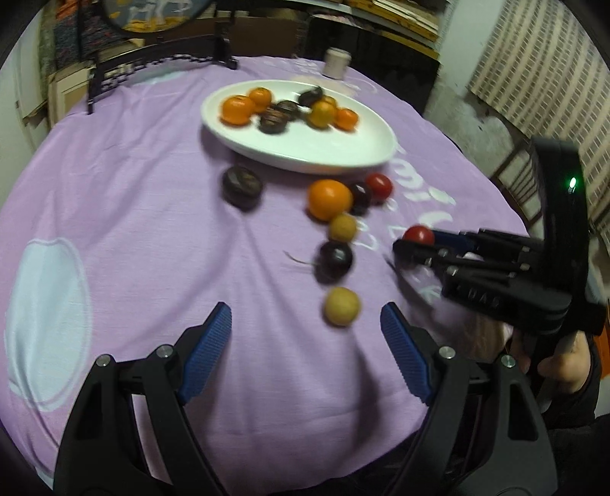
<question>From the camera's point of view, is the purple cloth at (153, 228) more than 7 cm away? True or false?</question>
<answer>True.</answer>
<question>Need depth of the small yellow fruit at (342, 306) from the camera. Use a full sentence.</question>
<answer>The camera sees the small yellow fruit at (342, 306) at a depth of 14.1 cm.</answer>
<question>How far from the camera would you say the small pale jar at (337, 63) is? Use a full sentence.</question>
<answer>The z-distance from the camera to the small pale jar at (337, 63) is 48.7 cm.</answer>
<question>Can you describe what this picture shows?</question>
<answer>A gripper with blue pads reaches over a table with a purple cloth, where small round fruits lie scattered and more sit on a white plate, while another black gripper held by a hand grips a red one on the right.</answer>
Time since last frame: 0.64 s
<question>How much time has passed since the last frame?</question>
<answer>It has been 0.64 s since the last frame.</answer>
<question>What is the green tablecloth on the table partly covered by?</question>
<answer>The tablecloth is purple, not green, and it has a white plate and small round fruits on it.</answer>
